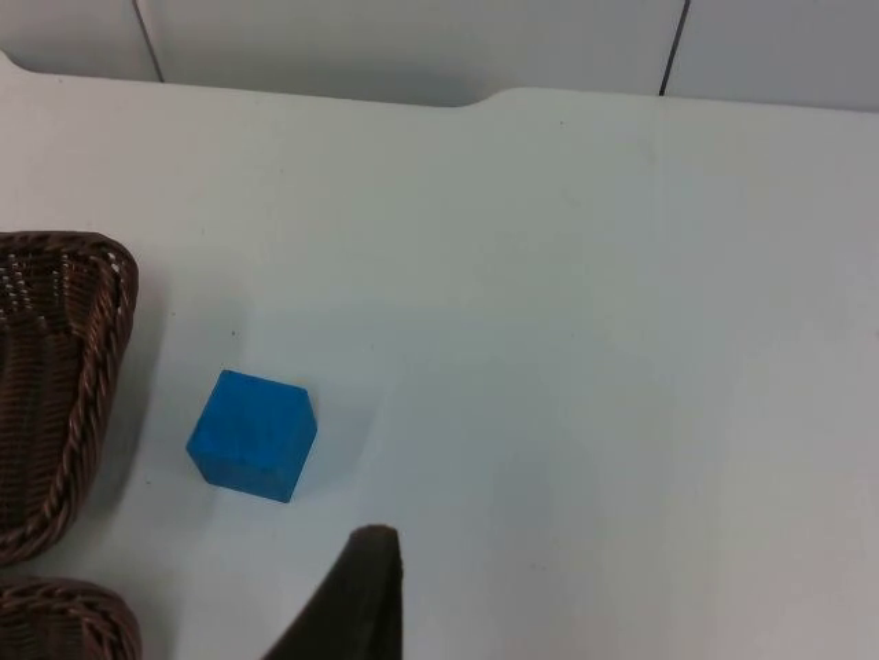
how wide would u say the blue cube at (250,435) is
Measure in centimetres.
7 centimetres
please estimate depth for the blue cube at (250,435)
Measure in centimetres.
44 centimetres
